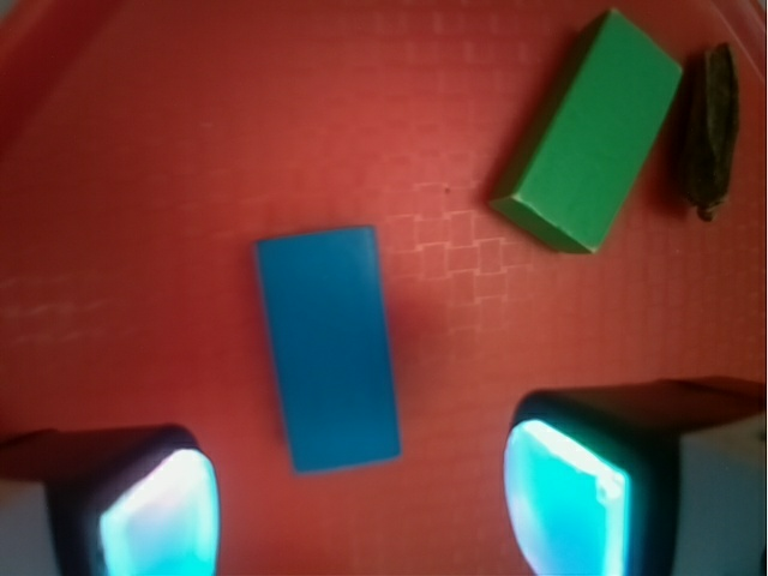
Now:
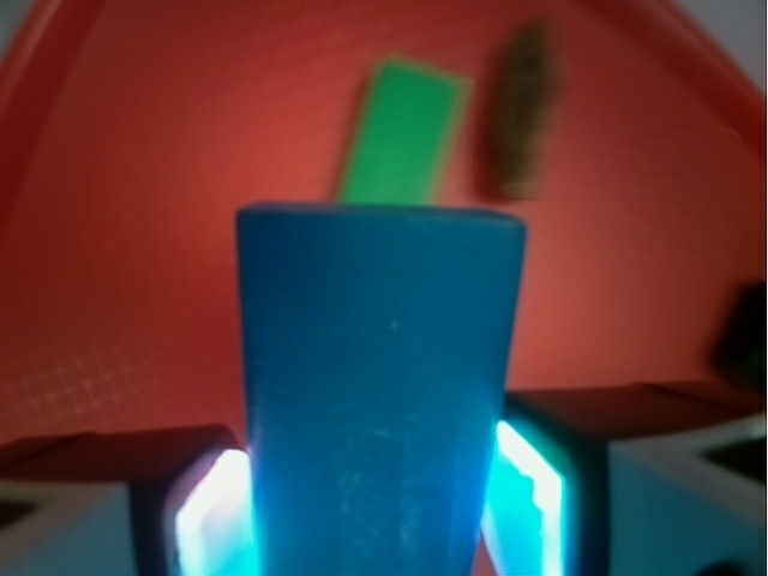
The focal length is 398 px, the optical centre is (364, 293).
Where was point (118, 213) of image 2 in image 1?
[265, 104]
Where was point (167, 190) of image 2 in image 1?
[335, 94]
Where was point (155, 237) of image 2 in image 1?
[303, 148]
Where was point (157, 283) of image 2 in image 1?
[290, 206]
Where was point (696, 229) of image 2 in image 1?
out of view
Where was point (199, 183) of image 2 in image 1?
[376, 98]
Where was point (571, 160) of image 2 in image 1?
[752, 203]
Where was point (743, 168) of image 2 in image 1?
out of view
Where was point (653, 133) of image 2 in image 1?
out of view
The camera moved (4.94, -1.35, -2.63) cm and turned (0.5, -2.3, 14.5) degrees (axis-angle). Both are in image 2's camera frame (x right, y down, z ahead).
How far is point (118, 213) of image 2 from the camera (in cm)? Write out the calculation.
Same point in image 1: (265, 104)
Lens distortion: too large to triangulate
Estimated depth ≈ 12.8 cm
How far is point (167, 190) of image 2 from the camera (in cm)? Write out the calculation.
Same point in image 1: (335, 94)
Lens distortion: small
With the camera's turn undone = (335, 94) rotated by (-0.5, 2.3, -14.5) degrees = (303, 111)
Parallax in x = 303 − 167 = 136 px
Pixels from centre = 303 − 364 = -61 px
Depth = (focal length × move right − pixels from centre × move ahead) / parallax = (398 × 4.94 − (-61) × (-2.63)) / 136 = (1966.12 − 160.43) / 136 = 1805.69 / 136 = 13.3 cm
